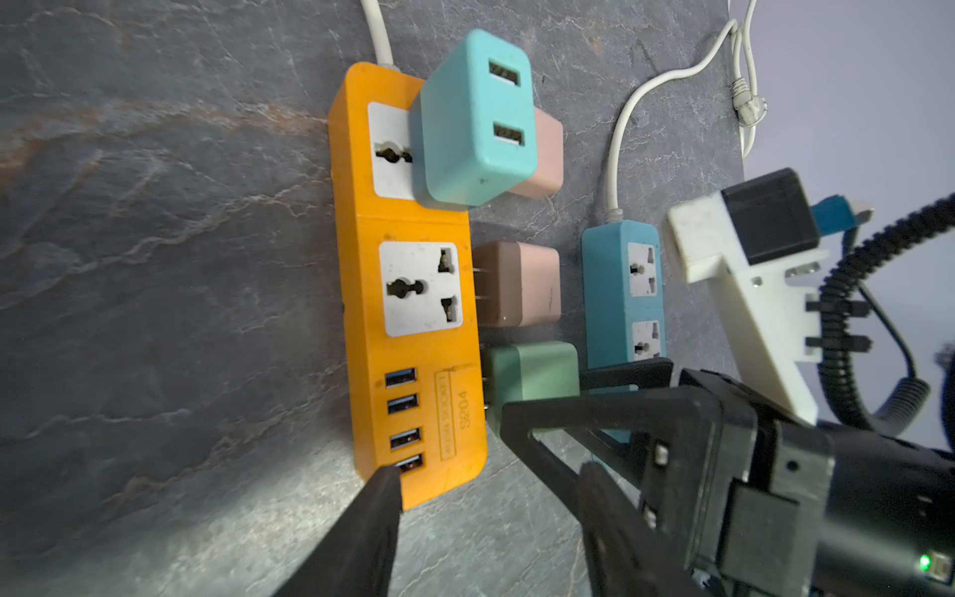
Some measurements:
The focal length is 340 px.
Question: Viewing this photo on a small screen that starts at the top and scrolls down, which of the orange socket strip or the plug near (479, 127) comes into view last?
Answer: the orange socket strip

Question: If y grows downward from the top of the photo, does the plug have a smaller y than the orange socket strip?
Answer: yes

